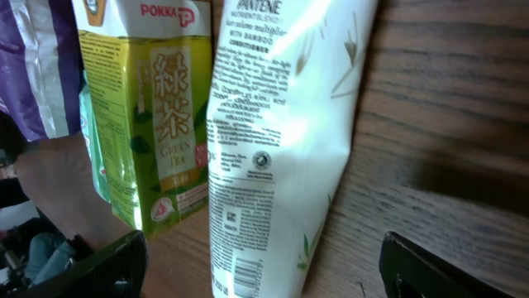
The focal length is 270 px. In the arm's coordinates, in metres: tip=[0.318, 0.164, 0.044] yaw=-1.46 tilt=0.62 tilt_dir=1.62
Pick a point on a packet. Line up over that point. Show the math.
Packet: at (291, 56)
Where the gripper would land: (308, 199)
Offset right in the picture: about -0.009 m
Offset up in the picture: about 0.061 m
Picture right, in the arm's axes = (cos(yaw), sin(yaw)) = (cos(-1.46), sin(-1.46)) = (0.111, -0.994)
Picture up, in the arm's axes = (-sin(yaw), cos(yaw)) = (0.994, 0.111)
Move = offset right * picture right + offset up * picture up = -0.009 * (0.111, -0.994) + 0.061 * (0.994, 0.111) = (0.060, 0.016) m
Target = tip + move = (0.318, 0.164) + (0.060, 0.016) = (0.378, 0.180) m
Distance to move = sqrt(0.060^2 + 0.016^2) = 0.062 m
Lined up before moving (within 0.02 m)? 0.062 >= 0.02, so no
